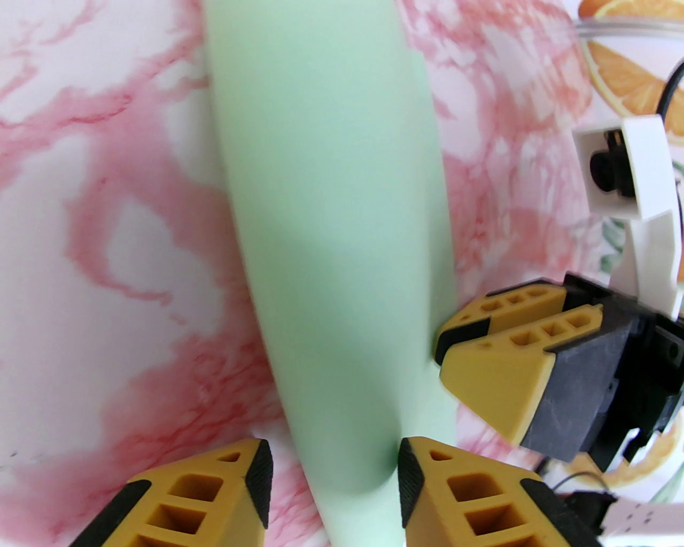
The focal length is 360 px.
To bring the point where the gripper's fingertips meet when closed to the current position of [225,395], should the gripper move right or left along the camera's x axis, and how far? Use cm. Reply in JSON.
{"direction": "left", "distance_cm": 2.2}

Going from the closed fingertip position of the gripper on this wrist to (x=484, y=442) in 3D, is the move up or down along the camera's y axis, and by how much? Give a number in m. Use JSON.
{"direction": "down", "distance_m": 0.067}

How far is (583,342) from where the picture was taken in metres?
0.091

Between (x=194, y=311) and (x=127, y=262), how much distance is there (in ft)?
0.065

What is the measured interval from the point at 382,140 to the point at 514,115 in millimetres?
161

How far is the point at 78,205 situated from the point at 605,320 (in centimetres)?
15.6

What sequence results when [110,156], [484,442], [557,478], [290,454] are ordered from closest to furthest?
[110,156]
[290,454]
[484,442]
[557,478]

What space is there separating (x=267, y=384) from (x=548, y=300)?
0.115m

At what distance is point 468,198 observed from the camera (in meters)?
0.147

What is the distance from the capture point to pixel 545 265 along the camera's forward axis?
9.16 inches

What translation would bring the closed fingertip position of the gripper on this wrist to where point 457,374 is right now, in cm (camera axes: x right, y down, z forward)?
(4.9, -1.1, 2.5)

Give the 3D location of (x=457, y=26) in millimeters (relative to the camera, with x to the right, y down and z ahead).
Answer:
(61, -121, 134)

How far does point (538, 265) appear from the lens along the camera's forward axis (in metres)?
0.222

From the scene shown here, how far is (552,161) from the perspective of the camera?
0.231 m

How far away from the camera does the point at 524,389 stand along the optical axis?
0.096 meters

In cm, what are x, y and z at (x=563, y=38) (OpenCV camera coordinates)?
(29.5, -30.1, 29.8)

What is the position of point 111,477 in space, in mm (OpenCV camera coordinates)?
(-55, 51, 66)

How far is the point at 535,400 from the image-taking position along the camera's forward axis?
9.5 centimetres

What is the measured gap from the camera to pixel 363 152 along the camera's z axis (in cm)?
6.6

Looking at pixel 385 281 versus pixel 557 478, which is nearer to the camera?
pixel 385 281

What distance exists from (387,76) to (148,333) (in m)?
0.076

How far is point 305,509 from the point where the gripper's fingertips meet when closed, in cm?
4.3

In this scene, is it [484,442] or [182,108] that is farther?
[484,442]

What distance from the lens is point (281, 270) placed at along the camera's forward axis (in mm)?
66

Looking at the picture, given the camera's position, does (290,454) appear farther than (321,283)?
Yes

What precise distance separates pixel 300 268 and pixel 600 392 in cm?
11.2

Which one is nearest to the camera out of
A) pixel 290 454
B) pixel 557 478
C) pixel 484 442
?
pixel 290 454
